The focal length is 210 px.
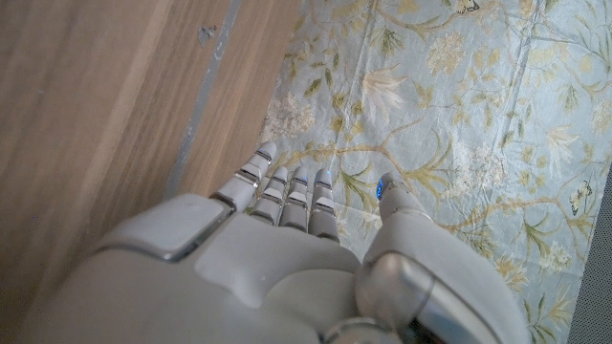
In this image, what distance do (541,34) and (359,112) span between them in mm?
423

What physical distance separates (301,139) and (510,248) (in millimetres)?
523

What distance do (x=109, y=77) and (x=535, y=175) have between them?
0.721 m

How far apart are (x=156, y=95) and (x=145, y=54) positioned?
0.026m

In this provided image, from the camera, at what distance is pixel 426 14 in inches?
17.86

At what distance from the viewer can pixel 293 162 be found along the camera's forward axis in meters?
0.466

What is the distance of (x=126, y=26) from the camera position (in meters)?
0.121

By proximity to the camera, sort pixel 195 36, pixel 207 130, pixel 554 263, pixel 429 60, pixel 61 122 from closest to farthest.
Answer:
pixel 61 122
pixel 195 36
pixel 207 130
pixel 429 60
pixel 554 263

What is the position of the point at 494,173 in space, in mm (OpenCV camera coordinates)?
(404, -12, 465)

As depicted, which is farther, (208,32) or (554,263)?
(554,263)

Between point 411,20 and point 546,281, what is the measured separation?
2.090 ft

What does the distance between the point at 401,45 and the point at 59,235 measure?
56.0cm

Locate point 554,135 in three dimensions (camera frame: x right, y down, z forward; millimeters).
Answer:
(551, -92, 479)

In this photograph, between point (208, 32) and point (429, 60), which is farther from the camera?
point (429, 60)

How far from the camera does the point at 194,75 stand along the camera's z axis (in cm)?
19.2

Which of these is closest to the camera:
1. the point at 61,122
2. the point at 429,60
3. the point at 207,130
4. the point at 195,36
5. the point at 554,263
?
the point at 61,122

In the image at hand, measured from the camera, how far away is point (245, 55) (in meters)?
0.284

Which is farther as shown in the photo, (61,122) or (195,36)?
(195,36)

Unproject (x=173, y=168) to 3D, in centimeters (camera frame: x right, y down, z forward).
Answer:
(-13.0, -0.9, 20.2)

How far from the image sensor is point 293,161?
0.466 m

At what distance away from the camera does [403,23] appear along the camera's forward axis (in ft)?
1.502

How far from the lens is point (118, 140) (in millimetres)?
136

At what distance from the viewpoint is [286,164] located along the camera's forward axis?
466 millimetres
